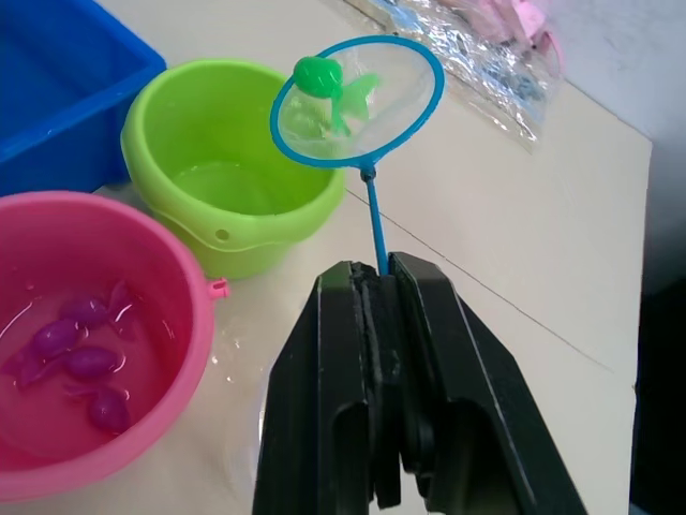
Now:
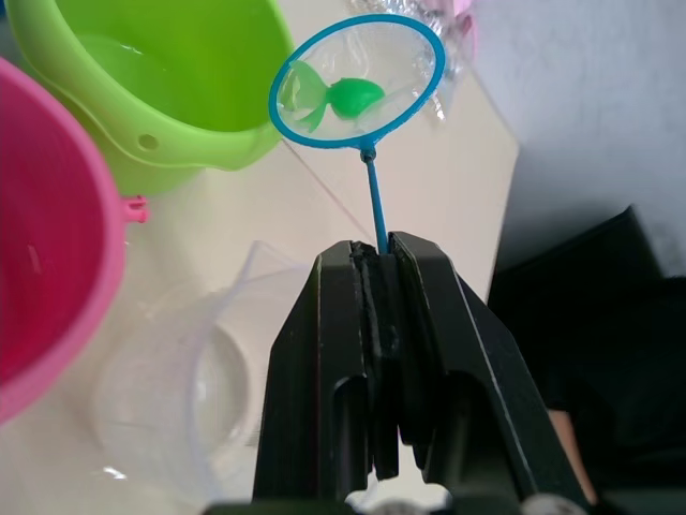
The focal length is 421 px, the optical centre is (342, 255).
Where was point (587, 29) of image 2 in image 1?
out of view
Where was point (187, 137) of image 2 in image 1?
[255, 225]
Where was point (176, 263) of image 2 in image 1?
[281, 328]
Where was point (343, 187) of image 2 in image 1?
[435, 233]
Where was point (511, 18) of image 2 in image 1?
[596, 18]
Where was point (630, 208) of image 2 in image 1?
out of view
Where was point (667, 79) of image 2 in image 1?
out of view
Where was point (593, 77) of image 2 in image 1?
out of view
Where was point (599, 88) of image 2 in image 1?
out of view
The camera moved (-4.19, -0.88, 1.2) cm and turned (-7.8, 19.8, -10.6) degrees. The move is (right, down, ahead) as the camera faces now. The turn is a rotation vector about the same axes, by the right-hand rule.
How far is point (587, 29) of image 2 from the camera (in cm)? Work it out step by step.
Match in image 1: out of view, so can't triangulate
Depth ≈ 57.9 cm
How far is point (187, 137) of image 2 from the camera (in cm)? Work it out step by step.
Match in image 1: (255, 225)
Lens distortion: small
With the camera's turn undone = (255, 225) rotated by (7.8, -19.8, 10.6) degrees = (95, 124)
Disparity in x = 95 − 187 = -92 px
Pixels from centre = 95 − 342 = -247 px
Depth = (focal length × move right − pixels from centre × move ahead) ÷ disparity = (421 × (-4.19) − (-247) × 1.2) ÷ (-92) = (-1763.99 − (-296.4)) ÷ (-92) = -1467.59 ÷ (-92) = 16.0 cm
